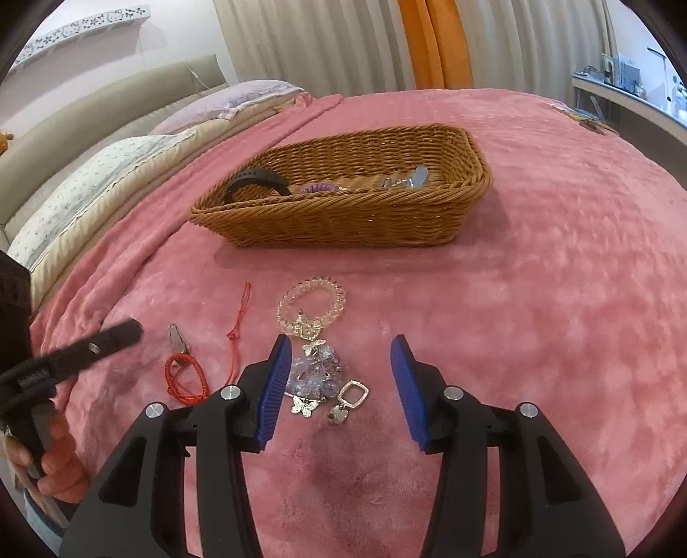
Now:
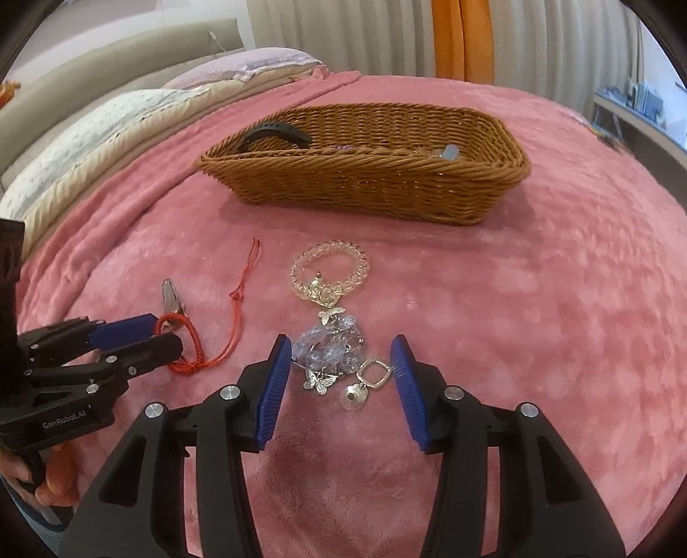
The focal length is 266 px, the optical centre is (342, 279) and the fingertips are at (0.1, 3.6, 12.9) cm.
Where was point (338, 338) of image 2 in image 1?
[317, 367]
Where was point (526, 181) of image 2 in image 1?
[500, 189]
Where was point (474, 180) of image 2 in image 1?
[433, 205]
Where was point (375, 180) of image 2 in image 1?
[345, 216]
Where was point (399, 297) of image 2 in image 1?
[373, 324]
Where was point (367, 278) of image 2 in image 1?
[343, 310]
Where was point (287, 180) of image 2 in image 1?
[269, 225]
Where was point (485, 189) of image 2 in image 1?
[447, 210]
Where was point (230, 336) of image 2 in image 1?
[230, 372]
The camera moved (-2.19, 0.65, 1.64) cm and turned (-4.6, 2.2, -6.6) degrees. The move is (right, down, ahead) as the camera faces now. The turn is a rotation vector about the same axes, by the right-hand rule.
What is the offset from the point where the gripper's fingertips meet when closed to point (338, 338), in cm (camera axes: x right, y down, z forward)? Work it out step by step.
Same point in image 1: (317, 367)
Lens distortion: small
With the camera's turn undone = (317, 367) rotated by (4.6, -2.2, 6.6) degrees = (299, 340)
Shift in x = 299 − 338 = -39 px
Pixels from centre = 299 − 342 = -43 px
Depth = (focal length × move right − pixels from centre × move ahead) ÷ shift = (266 × (-2.19) − (-43) × 1.64) ÷ (-39) = (-582.54 − (-70.52)) ÷ (-39) = -512.02 ÷ (-39) = 13.1 cm
Right of the camera = (x − centre x) × depth ÷ focal length = (338 − 342) × 13.1 ÷ 266 = -0.2 cm
Down from the camera = (y − centre y) × depth ÷ focal length = (338 − 279) × 13.1 ÷ 266 = 2.9 cm
From the fingertips = (right, down, depth) − fingertips = (-0.2, 2.9, 13.1) − (0.1, 3.6, 12.9) = (-0.3, -0.7, 0.2) cm
Between the fingers? yes
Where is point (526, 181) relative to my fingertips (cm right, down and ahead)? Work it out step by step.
Same point in image 1: (500, 189)
Lens distortion: too large to triangulate
Depth by eye ≈ 22.1 cm
Right of the camera ≈ 19.8 cm
Down from the camera ≈ -10.6 cm
From the fingertips = (right, down, depth) − fingertips = (19.8, -10.6, 22.1) − (0.1, 3.6, 12.9) = (19.7, -14.2, 9.2) cm
Between the fingers? no
